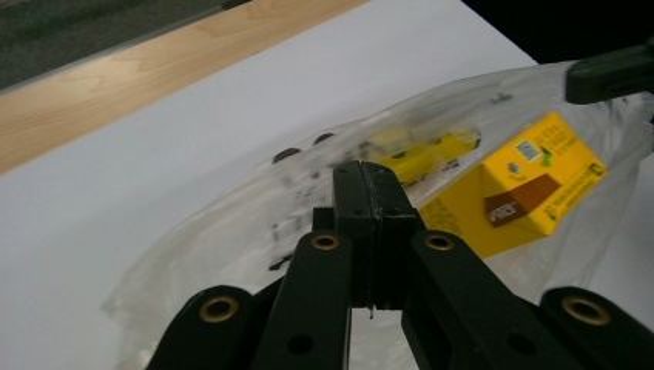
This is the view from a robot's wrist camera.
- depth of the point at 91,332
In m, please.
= 0.176
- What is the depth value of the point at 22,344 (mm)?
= 168
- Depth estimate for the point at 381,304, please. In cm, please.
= 8.4
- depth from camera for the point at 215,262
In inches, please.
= 8.0
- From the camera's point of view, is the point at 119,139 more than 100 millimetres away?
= yep
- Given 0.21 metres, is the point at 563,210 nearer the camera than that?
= yep
